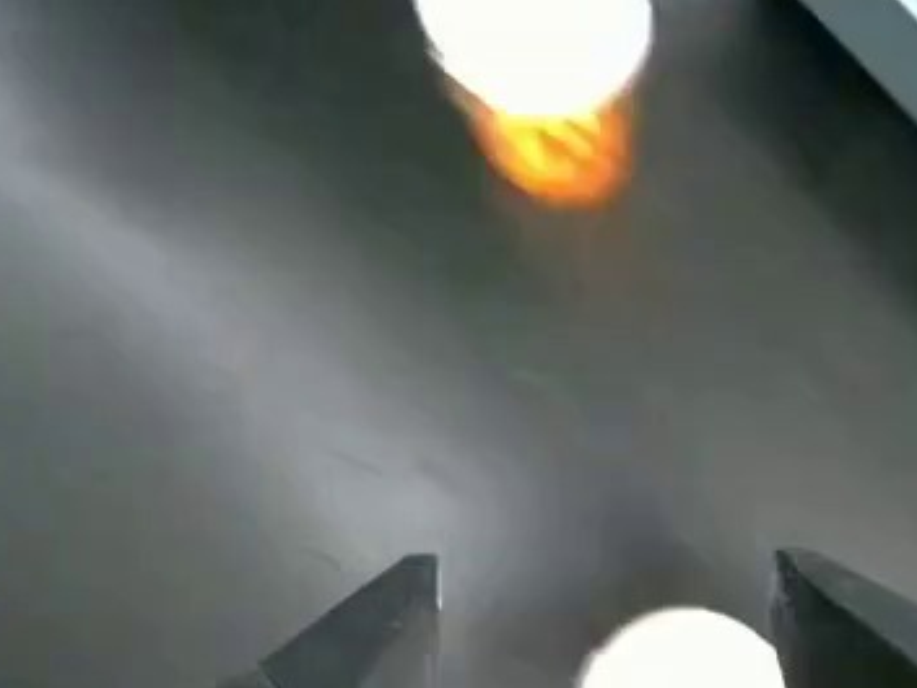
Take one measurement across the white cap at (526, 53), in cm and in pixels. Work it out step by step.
Actual size ≈ 5.0 cm
Endpoints: (435, 53), (645, 53)
Apparent size = 645 − 435 = 210 px
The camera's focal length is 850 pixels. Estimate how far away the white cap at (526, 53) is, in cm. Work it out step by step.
Depth = focal length × actual size / apparent size = 850 × 5.0 / 210 = 20.2 cm
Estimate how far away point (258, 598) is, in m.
0.252
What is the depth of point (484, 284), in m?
0.259
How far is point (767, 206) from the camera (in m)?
0.252
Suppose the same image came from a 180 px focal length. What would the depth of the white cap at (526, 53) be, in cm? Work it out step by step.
Depth = focal length × actual size / apparent size = 180 × 5.0 / 210 = 4.3 cm
